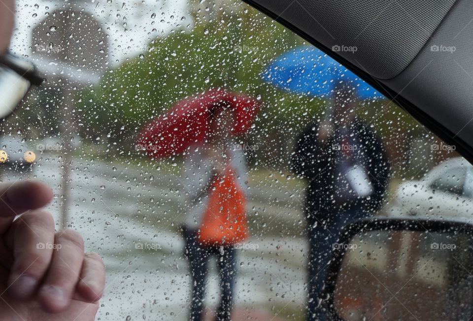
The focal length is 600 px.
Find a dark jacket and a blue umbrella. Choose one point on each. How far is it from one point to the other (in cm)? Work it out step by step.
Dark jacket: at (325, 167), depth ~ 383.7 cm
Blue umbrella: at (313, 73), depth ~ 376.0 cm
Difference in the image plane ~ 59.4 cm
Depth difference = 383.7 - 376.0 = 7.7 cm
Distance = sqrt(difference in the image plane**2 + depth difference**2) = sqrt(59.4**2 + 7.7**2) = 59.9 cm
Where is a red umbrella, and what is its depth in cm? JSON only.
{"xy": [193, 122], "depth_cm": 370.9}
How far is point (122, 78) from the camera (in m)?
3.549
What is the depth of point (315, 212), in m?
3.811
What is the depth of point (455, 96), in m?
2.880
